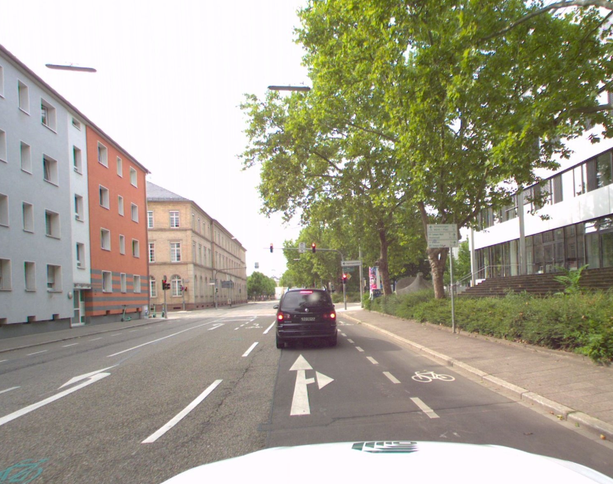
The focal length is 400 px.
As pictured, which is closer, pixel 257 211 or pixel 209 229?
pixel 257 211

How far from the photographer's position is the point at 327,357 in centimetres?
937

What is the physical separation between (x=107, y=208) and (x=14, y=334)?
465 inches

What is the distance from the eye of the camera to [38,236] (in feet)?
72.9

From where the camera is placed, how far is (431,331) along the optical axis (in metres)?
13.0

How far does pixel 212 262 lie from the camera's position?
65604mm

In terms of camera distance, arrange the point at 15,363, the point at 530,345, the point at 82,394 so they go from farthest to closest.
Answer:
the point at 15,363 → the point at 530,345 → the point at 82,394

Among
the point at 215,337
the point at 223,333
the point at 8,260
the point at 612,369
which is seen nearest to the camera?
the point at 612,369

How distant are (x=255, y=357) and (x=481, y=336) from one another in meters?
6.20

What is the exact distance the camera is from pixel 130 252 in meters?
33.2

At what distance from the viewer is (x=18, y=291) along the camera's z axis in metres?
20.4

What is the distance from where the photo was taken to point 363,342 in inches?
481

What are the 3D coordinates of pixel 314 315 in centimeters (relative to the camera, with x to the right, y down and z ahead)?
(28, 201, 1095)

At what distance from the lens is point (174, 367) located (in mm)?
9160

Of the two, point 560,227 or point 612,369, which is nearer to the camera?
point 612,369

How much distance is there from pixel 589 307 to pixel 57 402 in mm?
9123

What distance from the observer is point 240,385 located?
695cm

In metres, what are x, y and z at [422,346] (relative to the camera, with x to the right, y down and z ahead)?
(3.07, 2.71, 9.91)

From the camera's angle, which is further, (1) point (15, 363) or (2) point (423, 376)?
(1) point (15, 363)

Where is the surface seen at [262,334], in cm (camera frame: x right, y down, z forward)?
(-159, 359, 1584)

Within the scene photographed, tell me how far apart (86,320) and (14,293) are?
22.5 feet

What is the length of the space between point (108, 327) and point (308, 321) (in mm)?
18775

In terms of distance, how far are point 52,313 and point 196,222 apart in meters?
35.5
